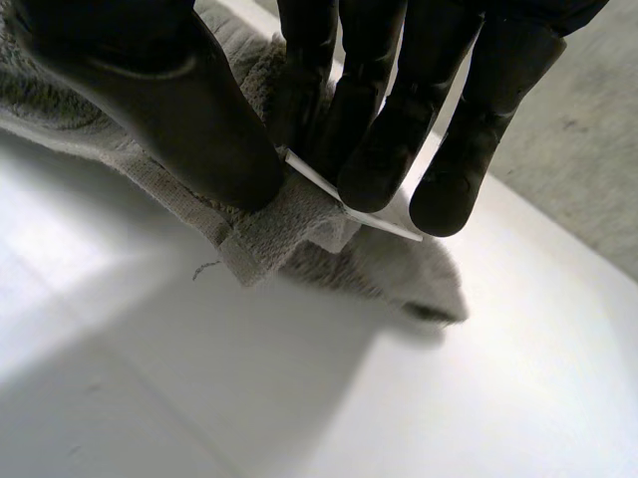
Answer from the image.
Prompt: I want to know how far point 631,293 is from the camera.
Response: Maybe 45.1 cm.

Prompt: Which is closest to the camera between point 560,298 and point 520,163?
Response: Point 560,298 is closer.

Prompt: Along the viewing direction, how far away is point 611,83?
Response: Point 611,83 sits about 46.3 cm away.

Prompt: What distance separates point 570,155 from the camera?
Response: 50.5 cm.

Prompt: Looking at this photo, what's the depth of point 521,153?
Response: About 53.0 cm.

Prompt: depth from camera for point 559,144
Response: Looks like 50.6 cm.

